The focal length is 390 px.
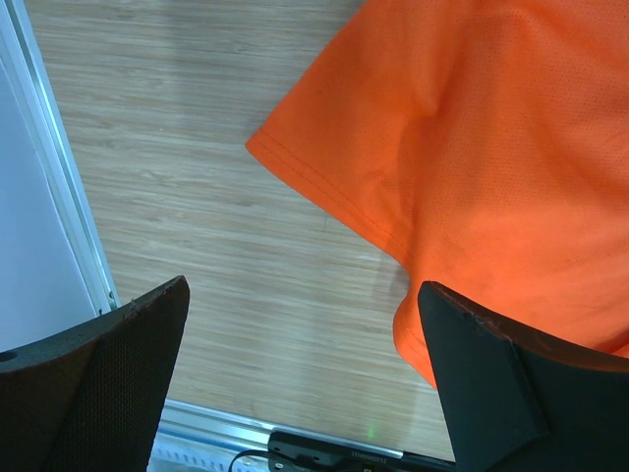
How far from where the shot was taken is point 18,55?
0.754 ft

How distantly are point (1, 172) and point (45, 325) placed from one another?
14.8 centimetres

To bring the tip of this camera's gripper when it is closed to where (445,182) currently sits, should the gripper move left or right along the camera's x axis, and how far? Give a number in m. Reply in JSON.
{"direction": "right", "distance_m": 0.064}

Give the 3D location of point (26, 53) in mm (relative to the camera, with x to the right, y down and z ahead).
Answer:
(-170, -108, 224)

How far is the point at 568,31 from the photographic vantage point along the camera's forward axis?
15.8 cm

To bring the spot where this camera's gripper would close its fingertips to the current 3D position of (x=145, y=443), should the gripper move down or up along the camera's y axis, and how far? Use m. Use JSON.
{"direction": "down", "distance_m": 0.041}

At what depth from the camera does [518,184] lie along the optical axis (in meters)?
0.18

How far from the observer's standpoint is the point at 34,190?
29.7 centimetres

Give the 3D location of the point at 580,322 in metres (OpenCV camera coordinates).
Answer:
(0.165, 0.052, 0.238)

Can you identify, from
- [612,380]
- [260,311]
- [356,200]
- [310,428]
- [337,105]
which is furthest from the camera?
[310,428]

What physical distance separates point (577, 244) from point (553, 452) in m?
0.17

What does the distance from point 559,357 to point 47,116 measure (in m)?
0.30

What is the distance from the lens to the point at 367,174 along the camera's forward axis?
0.21 m

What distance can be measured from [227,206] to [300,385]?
178mm

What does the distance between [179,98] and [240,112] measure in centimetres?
3.6

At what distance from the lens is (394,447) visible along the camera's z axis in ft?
1.18

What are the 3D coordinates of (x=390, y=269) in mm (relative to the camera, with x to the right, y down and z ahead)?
(48, 20, 247)

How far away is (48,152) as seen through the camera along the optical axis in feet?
0.90

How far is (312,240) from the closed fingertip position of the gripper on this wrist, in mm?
99

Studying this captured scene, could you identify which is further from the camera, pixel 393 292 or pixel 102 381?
pixel 393 292

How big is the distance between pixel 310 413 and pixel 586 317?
0.24 meters

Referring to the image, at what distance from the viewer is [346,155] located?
206mm

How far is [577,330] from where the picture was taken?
24.2cm

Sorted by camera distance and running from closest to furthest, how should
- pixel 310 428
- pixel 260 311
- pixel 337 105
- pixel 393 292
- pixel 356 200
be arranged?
1. pixel 337 105
2. pixel 356 200
3. pixel 393 292
4. pixel 260 311
5. pixel 310 428

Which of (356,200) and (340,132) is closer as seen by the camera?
(340,132)

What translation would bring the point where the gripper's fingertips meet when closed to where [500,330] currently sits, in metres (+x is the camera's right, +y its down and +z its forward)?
(0.048, 0.004, -0.056)
